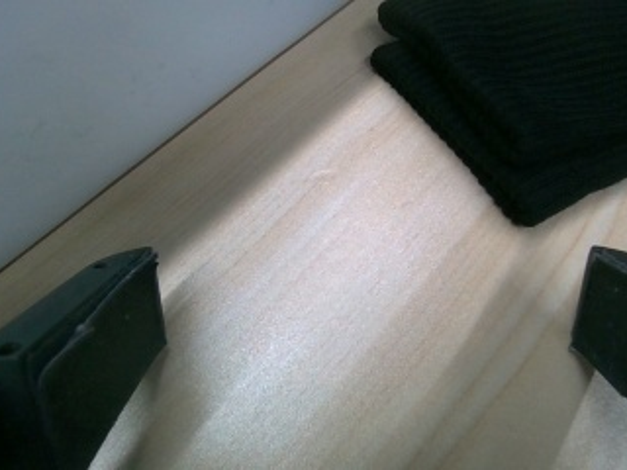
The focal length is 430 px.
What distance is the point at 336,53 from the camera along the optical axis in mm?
137

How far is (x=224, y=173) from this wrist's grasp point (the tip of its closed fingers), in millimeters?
45

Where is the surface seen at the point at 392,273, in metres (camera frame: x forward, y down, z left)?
(0.103, 0.009, -0.019)

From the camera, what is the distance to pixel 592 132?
11.2cm

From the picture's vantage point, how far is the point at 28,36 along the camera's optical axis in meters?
0.072

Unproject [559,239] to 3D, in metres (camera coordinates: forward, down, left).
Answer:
(0.107, 0.001, -0.063)

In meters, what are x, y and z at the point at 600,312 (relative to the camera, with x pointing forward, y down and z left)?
(0.077, 0.015, -0.054)

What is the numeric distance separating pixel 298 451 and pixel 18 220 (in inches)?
3.12

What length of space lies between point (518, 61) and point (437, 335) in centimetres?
8.6

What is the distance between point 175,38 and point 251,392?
80 millimetres

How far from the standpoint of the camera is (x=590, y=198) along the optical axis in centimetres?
11.2

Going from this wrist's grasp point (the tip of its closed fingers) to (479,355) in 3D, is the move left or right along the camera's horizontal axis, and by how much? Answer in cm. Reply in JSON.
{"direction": "right", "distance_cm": 2.5}

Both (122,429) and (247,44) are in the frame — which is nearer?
(122,429)

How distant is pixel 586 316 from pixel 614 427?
2.8 cm

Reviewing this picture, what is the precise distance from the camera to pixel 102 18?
0.080 meters

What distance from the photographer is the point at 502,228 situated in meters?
0.109

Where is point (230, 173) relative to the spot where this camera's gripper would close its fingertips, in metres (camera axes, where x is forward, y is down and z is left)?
(0.004, -0.024, 0.035)

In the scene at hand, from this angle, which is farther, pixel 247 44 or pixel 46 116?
pixel 247 44

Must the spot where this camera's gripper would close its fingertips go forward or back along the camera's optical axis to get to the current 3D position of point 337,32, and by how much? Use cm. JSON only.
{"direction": "forward", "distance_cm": 2.8}

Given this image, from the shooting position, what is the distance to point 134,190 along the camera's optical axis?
0.376 feet

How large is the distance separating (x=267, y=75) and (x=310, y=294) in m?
0.072

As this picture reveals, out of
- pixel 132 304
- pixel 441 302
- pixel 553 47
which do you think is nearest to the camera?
pixel 132 304

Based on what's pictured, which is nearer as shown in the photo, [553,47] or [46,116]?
[46,116]

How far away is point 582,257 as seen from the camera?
0.105 meters

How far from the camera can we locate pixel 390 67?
130 millimetres

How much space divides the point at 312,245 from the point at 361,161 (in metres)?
0.029

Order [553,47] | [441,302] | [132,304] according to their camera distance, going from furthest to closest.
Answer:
[553,47] > [441,302] > [132,304]
